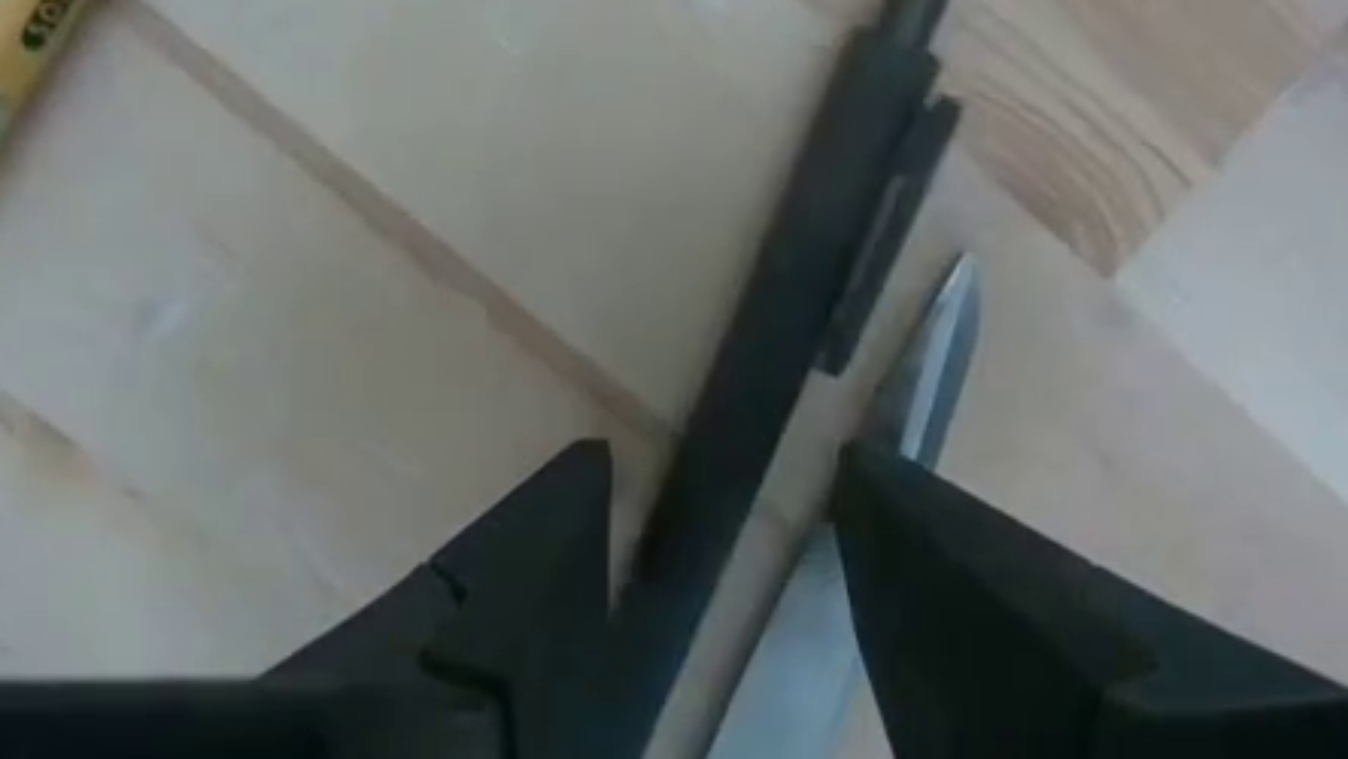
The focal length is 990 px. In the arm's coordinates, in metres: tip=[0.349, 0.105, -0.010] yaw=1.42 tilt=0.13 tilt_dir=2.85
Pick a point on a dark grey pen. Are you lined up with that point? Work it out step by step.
Dark grey pen: pixel (799, 305)
Where the gripper would land: (722, 465)
Offset right in the image ≈ 0.007 m
Offset up in the image ≈ 0.018 m
Image right, in the arm's axes = (cos(yaw), sin(yaw)) = (cos(1.42), sin(1.42)) = (0.150, 0.989)
Image up, in the arm's axes = (-sin(yaw), cos(yaw)) = (-0.989, 0.150)
Move = offset right × image right + offset up × image up = 0.007 × (0.150, 0.989) + 0.018 × (-0.989, 0.150) = (-0.017, 0.010) m
Target = tip + move = (0.349, 0.105) + (-0.017, 0.010) = (0.332, 0.115) m
Distance to move = √((-0.017)² + 0.010²) = 0.01972 m
Lined up (within 0.02 m)? 0.01972 < 0.02, so yes
